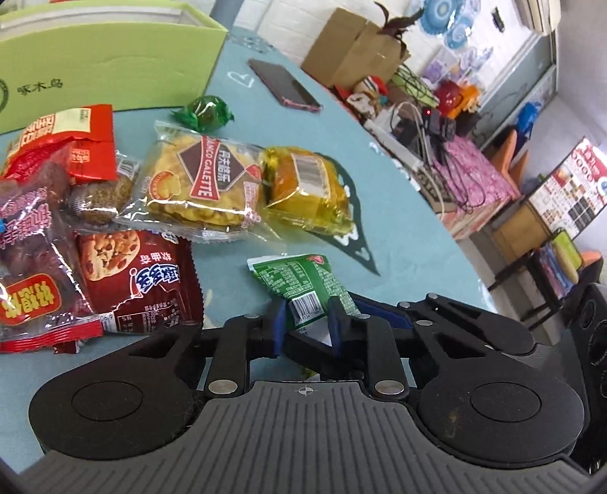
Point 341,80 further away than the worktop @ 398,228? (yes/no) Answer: Yes.
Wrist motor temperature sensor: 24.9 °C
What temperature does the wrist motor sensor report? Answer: 24.9 °C
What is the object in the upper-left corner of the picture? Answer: A light green box
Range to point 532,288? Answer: Approx. 199.3 centimeters.
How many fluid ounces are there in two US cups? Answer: 16 fluid ounces
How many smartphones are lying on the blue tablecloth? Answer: There is one smartphone on the blue tablecloth.
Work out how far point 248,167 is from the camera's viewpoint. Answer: Approx. 19.8 centimeters.
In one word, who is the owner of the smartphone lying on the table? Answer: Unknown
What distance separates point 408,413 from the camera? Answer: Approx. 5.0 centimeters.
